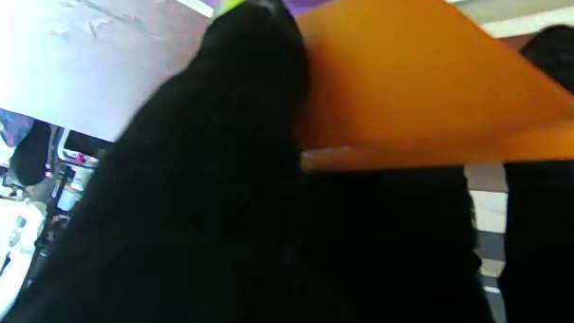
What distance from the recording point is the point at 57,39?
31.7cm

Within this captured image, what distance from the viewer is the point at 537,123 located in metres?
0.087

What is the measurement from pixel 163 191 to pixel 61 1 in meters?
0.213

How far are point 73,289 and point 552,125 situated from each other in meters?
0.077

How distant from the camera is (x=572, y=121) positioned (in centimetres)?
8.5

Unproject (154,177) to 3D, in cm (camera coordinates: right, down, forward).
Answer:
(-2.0, 0.2, 8.0)

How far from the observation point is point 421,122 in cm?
9.8

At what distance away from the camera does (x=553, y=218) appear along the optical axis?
106 mm

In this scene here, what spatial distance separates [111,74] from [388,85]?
30.3cm

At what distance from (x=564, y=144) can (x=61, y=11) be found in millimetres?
255

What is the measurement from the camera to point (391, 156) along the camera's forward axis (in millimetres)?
100

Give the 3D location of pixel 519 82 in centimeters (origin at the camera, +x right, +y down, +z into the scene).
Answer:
(4.3, -1.5, 9.3)

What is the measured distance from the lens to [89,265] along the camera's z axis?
0.068 meters

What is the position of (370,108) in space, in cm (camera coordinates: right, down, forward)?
(1.7, -1.1, 10.4)

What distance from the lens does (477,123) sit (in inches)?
3.63

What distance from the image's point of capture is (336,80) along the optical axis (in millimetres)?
110
